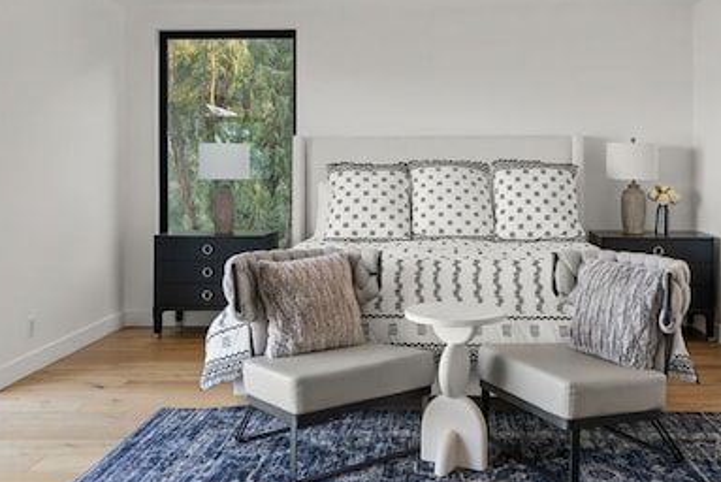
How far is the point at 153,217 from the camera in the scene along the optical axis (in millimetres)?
5519

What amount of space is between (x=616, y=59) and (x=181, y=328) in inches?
149

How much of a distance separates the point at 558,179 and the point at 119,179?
3.24 m

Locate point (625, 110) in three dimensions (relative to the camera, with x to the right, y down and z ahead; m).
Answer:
(1.99, -0.98, 5.05)

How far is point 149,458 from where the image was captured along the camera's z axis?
3061 mm

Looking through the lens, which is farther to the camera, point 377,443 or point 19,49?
point 19,49

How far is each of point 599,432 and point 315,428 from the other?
1.29m

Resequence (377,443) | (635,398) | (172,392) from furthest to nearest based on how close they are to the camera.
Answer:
(172,392) → (377,443) → (635,398)

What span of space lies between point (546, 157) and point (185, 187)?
2.75m

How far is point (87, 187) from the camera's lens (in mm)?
4998

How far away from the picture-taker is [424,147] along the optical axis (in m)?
5.16

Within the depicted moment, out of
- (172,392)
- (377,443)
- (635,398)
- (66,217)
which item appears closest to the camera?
(635,398)

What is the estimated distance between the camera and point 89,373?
14.2 feet

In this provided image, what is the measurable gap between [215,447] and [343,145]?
2642 mm

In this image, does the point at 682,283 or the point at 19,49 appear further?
the point at 19,49

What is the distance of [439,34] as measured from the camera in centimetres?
517

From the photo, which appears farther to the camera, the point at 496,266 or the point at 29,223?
the point at 29,223

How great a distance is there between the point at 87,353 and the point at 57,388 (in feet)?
2.55

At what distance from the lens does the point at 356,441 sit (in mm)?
3165

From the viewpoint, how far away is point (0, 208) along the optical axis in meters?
4.05

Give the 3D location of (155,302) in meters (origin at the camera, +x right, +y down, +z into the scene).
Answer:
(-1.40, 0.41, 5.11)

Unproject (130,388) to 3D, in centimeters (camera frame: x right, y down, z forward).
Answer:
(-121, 78, 402)

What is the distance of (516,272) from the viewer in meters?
3.51
